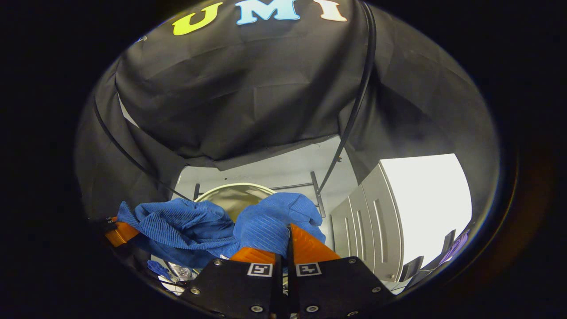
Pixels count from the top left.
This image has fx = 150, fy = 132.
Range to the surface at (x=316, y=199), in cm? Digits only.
94.5
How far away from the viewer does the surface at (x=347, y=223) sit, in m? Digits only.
0.511
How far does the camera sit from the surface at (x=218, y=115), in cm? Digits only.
74.1
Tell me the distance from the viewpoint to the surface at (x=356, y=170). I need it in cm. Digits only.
108.3
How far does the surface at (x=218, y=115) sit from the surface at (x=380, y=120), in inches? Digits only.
40.3
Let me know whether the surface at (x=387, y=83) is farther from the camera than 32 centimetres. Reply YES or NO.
YES
